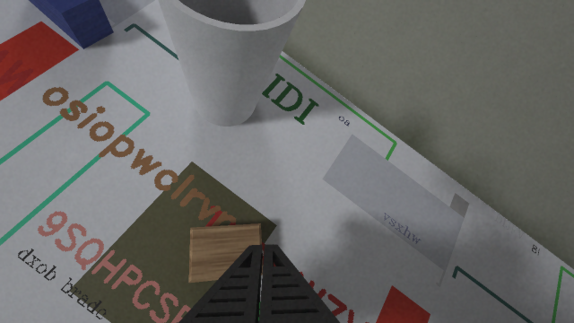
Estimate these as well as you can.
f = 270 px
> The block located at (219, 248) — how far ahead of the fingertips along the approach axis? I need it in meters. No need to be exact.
0.04 m
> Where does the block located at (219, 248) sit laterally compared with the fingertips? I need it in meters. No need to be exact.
Left 0.03 m
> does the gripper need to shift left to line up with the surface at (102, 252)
Yes
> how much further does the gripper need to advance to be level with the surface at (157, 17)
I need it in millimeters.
155 mm
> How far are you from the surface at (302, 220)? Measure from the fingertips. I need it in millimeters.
81 mm
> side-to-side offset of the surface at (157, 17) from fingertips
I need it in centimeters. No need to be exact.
Left 9 cm
